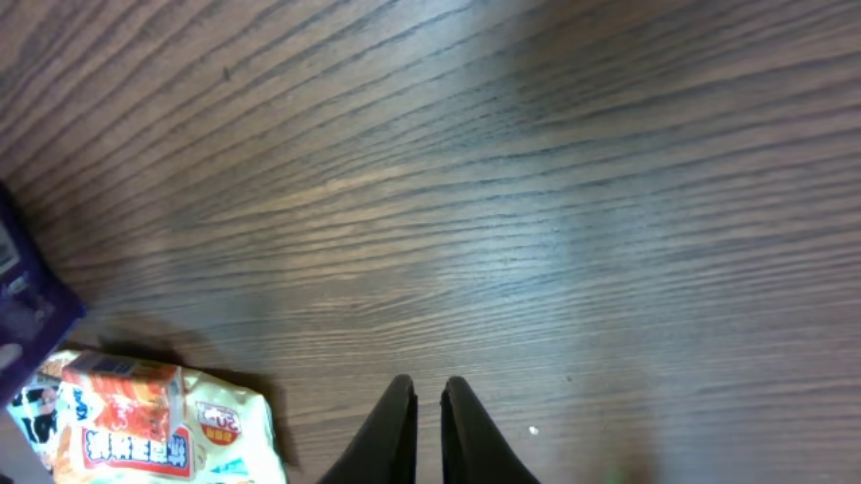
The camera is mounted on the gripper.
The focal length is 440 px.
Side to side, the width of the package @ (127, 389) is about two inches.
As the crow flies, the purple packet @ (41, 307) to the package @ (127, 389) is three inches.
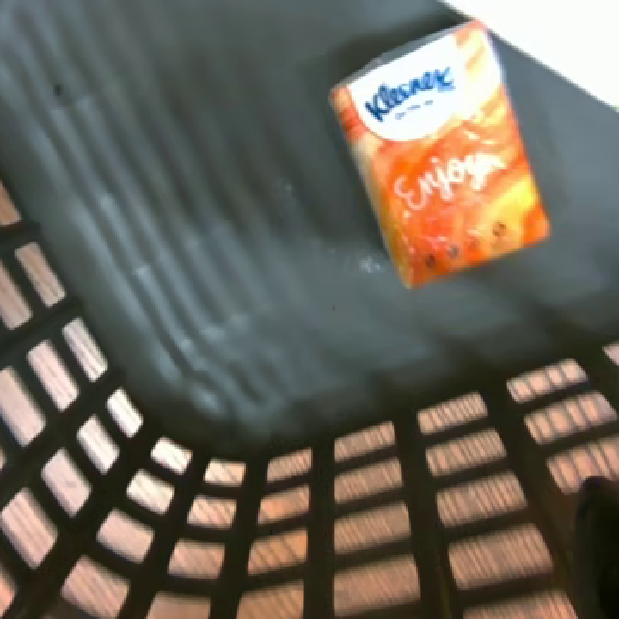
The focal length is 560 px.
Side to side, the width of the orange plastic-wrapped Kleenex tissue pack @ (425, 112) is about two inches.
